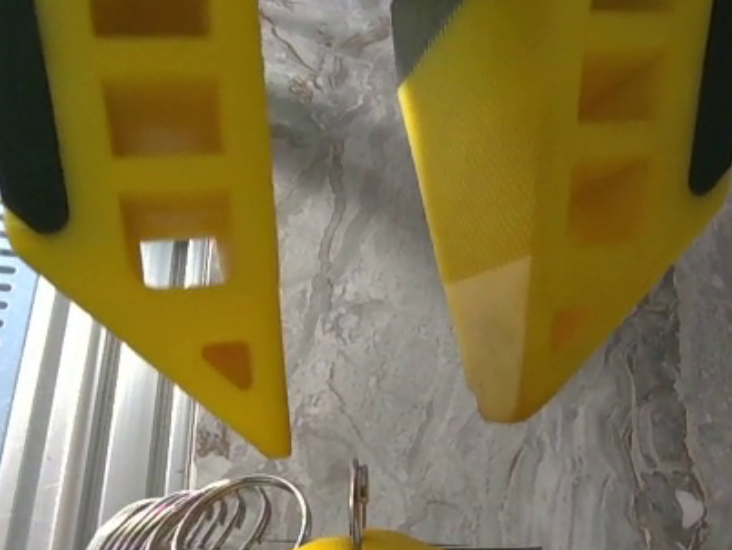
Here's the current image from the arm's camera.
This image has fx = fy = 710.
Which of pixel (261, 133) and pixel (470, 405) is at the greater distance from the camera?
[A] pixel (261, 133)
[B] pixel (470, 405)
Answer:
B
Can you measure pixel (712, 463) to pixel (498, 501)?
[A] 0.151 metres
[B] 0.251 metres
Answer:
A
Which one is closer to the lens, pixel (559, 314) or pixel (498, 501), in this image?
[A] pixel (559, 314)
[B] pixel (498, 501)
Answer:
A
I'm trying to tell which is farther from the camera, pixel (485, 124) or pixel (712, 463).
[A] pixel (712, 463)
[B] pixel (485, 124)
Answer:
A
